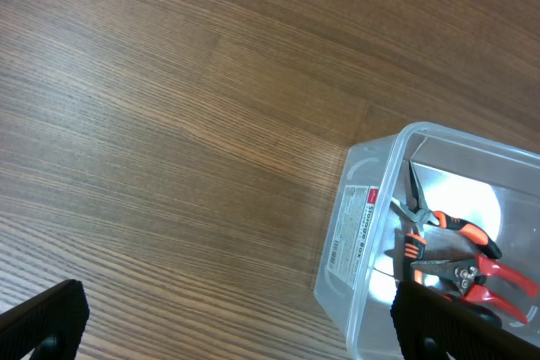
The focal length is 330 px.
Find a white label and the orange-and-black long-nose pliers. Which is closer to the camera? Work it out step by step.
White label: at (352, 224), depth ≈ 27.1 cm
Orange-and-black long-nose pliers: at (420, 215), depth ≈ 32.9 cm
Compare the depths: 27.1 < 32.9
Closer to the camera: white label
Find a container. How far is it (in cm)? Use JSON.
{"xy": [492, 183], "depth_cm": 35.7}
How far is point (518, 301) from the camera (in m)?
0.371
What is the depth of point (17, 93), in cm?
27.7
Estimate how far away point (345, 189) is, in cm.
30.8
